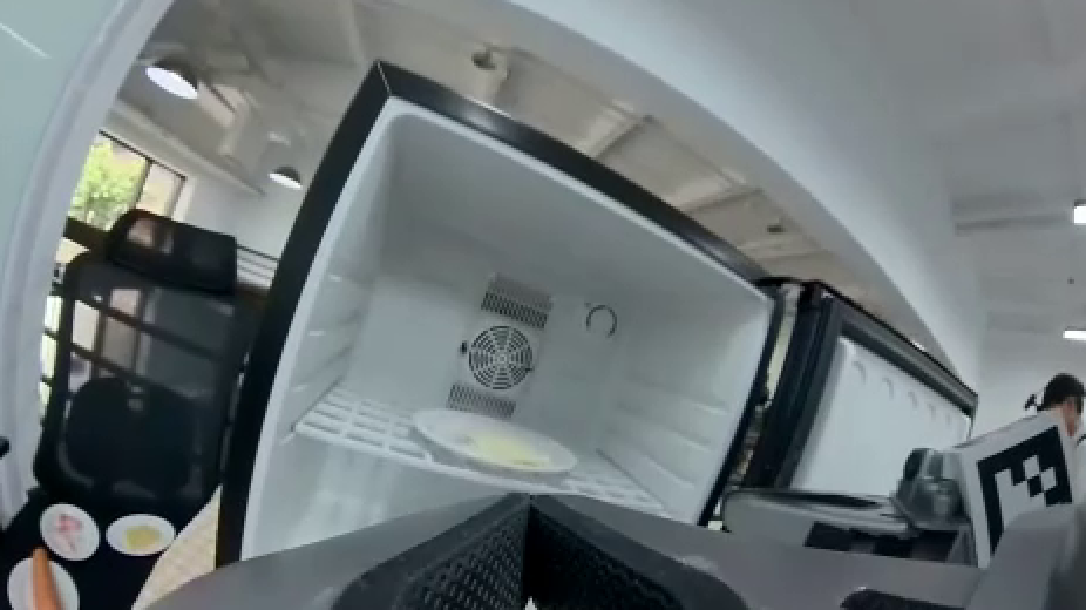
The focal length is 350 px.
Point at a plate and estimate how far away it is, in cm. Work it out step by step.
Position in the image: (507, 451)
Endpoints: (414, 423), (576, 464)
Apparent span = sqrt((576 - 414)^2 + (464 - 423)^2) = 167 px
True span: about 16.6 cm
Distance = focal length * true span / apparent span = 350 * 16.6 / 167 = 34.8 cm
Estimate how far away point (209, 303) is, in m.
0.776
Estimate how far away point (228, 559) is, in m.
0.186
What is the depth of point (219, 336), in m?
0.807
